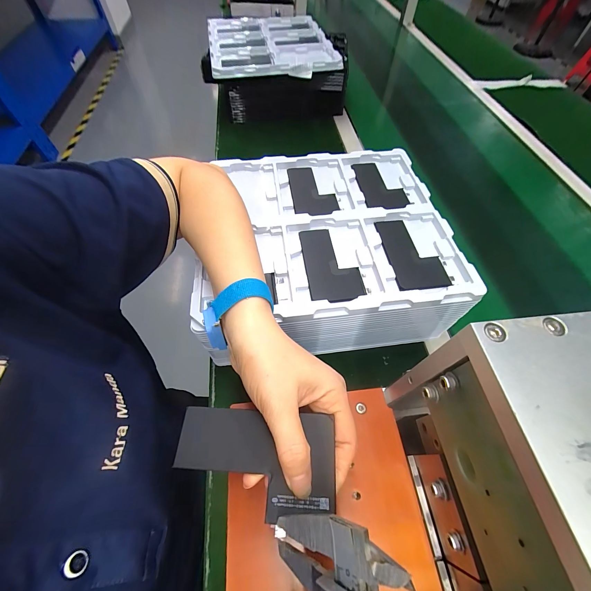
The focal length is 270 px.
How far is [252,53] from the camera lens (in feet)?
1.90

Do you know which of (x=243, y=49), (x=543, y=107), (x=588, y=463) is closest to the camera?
(x=588, y=463)

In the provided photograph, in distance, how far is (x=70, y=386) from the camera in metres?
0.18

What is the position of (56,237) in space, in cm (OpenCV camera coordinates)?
(-16.9, -4.1, 19.3)

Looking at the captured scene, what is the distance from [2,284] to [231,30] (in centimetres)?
72.8

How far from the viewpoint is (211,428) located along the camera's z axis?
19.2 cm

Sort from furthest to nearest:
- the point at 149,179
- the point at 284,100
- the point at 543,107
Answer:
the point at 543,107 > the point at 284,100 > the point at 149,179

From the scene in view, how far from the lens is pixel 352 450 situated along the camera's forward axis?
18.1 cm

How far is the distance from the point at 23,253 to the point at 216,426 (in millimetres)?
168

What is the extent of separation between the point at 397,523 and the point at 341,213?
12.50 inches

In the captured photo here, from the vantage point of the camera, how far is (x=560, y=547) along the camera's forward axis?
9.8cm

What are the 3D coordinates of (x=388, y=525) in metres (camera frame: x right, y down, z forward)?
(0.066, 0.162, 0.193)

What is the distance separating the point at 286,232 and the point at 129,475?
11.10 inches

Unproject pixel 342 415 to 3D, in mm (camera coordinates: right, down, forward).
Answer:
(32, 82, 186)

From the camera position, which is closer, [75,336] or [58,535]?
[58,535]

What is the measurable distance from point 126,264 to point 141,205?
54mm

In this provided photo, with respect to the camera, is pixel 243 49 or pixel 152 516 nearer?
pixel 152 516

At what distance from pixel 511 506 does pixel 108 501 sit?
0.23 m

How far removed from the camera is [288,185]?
40.5 centimetres

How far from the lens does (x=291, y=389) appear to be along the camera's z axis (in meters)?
0.18

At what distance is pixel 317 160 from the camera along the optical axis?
422mm

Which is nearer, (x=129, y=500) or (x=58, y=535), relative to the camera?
(x=58, y=535)

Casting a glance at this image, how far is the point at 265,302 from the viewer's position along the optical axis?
21.5 centimetres
